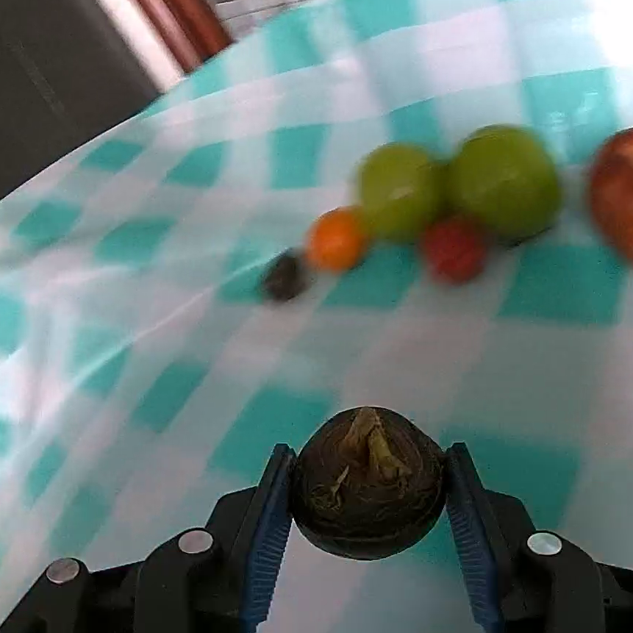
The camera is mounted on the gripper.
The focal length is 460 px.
Suppose a sound pulse were emitted from the camera. Which would it hit sooner, the dark round fruit seen at (369, 495) or the small red fruit seen at (453, 252)? The dark round fruit
Which of the dark round fruit seen at (369, 495) or the small red fruit seen at (453, 252) could the wrist camera touch with a longer straight move? The small red fruit
